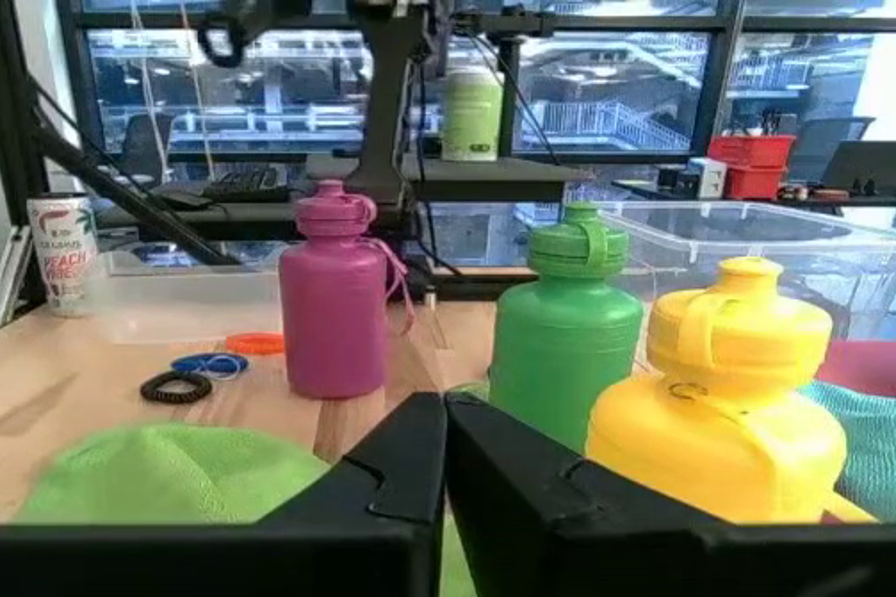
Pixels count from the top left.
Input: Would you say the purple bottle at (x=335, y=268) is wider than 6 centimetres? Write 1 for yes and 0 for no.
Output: 1
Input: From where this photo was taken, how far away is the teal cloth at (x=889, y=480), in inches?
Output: 9.6 inches.
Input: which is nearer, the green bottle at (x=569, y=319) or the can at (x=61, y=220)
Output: The green bottle.
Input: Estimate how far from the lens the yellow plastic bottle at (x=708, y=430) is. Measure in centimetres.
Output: 17.3 centimetres.
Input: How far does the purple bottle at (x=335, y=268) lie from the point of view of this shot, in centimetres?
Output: 41.1 centimetres.
